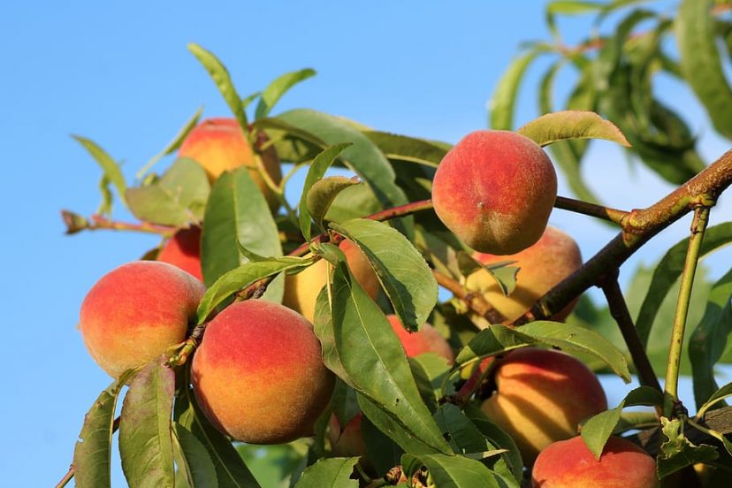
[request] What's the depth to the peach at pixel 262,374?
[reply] ~68.8 cm
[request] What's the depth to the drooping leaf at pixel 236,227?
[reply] ~86.7 cm
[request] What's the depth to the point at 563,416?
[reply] ~79.4 cm
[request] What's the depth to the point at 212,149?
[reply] ~100.3 cm
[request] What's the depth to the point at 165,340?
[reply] ~72.1 cm
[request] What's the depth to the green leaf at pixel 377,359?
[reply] ~65.2 cm
